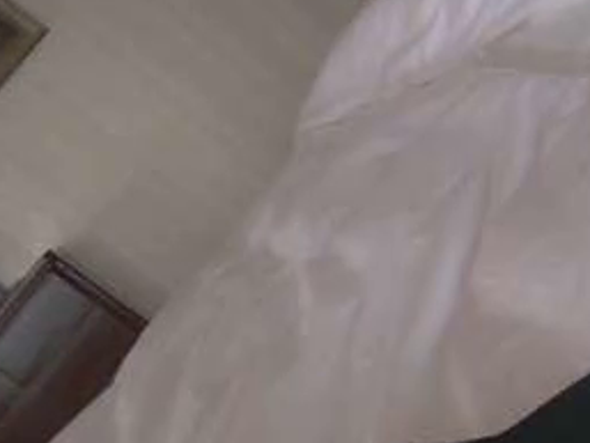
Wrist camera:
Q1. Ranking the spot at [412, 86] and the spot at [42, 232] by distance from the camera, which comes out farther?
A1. the spot at [42, 232]

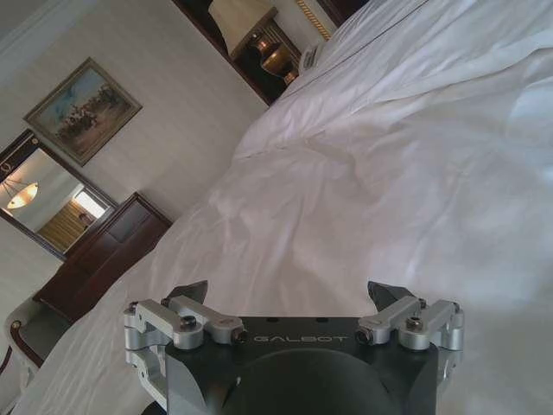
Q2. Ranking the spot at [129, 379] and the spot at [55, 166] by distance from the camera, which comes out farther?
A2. the spot at [55, 166]

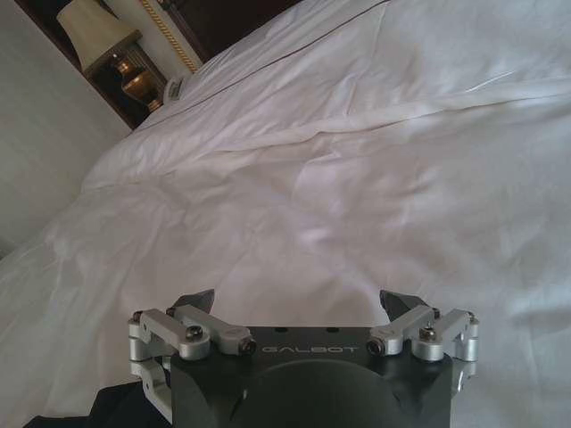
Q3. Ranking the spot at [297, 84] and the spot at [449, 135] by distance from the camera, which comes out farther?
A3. the spot at [297, 84]

